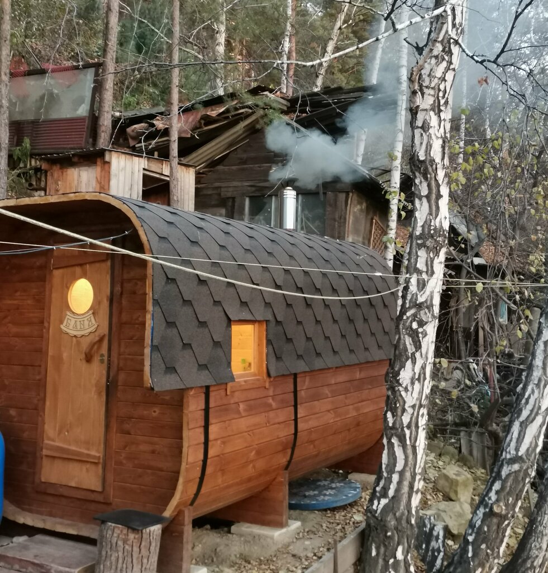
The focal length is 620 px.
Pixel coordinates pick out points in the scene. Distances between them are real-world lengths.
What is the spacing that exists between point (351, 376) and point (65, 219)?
3483 mm

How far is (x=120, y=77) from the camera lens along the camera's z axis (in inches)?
645

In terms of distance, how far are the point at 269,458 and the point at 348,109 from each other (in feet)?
27.6

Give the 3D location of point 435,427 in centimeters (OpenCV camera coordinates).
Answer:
(248, 215, 957)

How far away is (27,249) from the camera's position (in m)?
5.65

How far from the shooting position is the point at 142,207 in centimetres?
464

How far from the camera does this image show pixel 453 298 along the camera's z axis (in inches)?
482

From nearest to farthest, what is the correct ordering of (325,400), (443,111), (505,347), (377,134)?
(443,111), (325,400), (505,347), (377,134)

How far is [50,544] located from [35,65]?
14.1m

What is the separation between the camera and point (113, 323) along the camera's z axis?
16.6 ft

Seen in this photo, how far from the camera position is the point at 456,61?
534 cm

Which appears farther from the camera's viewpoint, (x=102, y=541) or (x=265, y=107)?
(x=265, y=107)

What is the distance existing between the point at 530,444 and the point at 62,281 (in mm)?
4365

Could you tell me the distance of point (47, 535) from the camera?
516 cm

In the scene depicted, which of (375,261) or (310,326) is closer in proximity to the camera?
(310,326)

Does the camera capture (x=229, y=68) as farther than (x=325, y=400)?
Yes

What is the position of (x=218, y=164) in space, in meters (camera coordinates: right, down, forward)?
(-1.07, -2.37, 12.10)

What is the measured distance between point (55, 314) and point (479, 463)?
656cm

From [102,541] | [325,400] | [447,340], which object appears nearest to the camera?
[102,541]

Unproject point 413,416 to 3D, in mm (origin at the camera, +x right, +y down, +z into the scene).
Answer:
(1180, 1092, 5273)

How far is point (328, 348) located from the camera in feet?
21.0

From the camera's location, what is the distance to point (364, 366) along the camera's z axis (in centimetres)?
730

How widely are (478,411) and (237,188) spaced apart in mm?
5645
